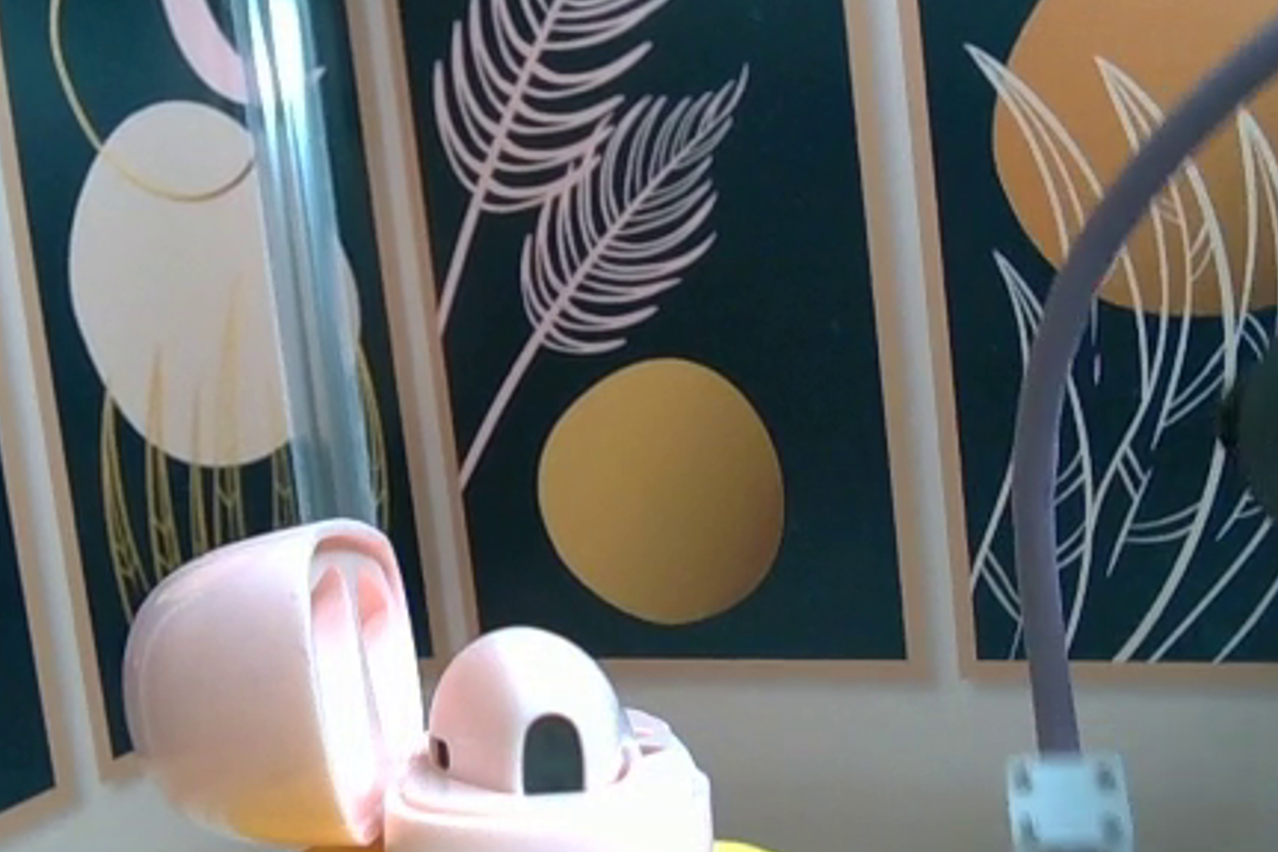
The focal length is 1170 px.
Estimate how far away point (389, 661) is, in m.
0.087
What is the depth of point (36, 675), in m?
0.666
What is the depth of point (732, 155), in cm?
73.9
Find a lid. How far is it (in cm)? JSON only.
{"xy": [273, 684], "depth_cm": 7.2}
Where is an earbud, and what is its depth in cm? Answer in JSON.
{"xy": [525, 714], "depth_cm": 6.9}
